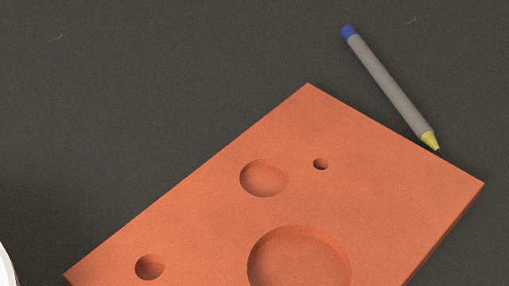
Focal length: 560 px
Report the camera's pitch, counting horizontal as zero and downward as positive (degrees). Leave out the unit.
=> 47
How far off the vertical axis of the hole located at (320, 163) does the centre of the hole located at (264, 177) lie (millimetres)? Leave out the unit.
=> 30
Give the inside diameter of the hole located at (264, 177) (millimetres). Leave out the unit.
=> 25
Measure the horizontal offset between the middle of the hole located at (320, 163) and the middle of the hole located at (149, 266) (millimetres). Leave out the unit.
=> 99
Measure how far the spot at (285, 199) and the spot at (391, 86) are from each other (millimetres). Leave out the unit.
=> 105
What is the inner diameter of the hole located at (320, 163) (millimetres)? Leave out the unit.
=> 8
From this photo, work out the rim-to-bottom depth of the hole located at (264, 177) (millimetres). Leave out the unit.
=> 5
